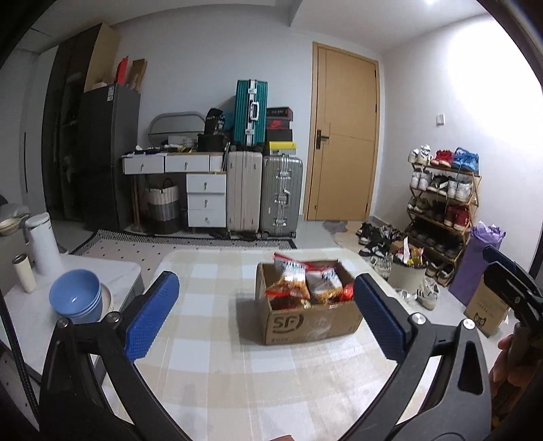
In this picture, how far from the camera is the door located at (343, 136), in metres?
I'd say 2.624 m.
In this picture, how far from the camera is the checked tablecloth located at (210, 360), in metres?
I'd say 0.409 m.
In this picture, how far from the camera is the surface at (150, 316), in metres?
I'd say 0.074 m.
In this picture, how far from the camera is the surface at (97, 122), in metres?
I'd say 1.542 m.
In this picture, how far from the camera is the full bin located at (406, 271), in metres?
I'd say 1.232 m.
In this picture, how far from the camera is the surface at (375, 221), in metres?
I'd say 2.909 m.
